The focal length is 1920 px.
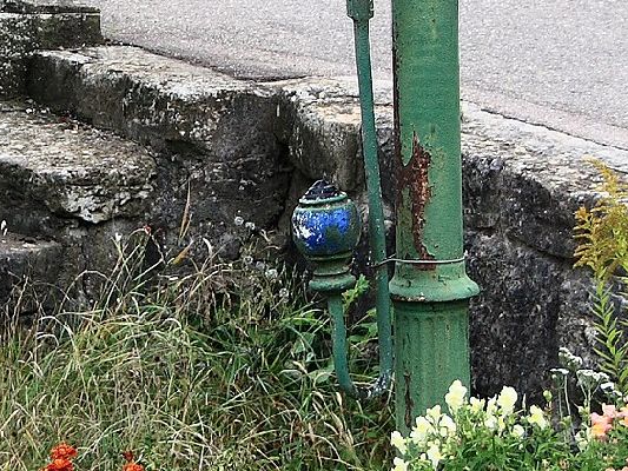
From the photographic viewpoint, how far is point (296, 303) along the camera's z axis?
373 cm

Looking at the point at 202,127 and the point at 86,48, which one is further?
the point at 86,48

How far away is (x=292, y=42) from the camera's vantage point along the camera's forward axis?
16.6ft

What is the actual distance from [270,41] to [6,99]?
812 millimetres

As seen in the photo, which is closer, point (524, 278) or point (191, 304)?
point (524, 278)

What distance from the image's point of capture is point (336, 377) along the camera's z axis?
11.2 ft

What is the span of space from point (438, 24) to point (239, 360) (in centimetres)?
113

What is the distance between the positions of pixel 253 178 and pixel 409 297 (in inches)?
48.2

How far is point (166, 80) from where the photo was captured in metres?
4.00

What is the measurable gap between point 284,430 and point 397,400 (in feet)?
2.13

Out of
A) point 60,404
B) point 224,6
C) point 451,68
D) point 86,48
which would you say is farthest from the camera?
point 224,6

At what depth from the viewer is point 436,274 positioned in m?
2.66

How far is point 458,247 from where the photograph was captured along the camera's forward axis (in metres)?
2.67

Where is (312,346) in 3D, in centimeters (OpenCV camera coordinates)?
(0, 21, 360)

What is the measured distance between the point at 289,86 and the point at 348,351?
60 centimetres

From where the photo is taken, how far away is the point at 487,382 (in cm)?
321

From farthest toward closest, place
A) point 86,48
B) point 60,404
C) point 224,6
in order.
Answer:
point 224,6, point 86,48, point 60,404

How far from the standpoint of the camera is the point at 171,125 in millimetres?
3915

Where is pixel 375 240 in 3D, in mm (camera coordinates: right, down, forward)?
(88, 8, 2816)

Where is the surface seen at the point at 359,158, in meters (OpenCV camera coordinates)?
(0.08, -0.14, 3.41)

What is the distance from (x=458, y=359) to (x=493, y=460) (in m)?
0.39

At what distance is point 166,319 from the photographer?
11.8ft
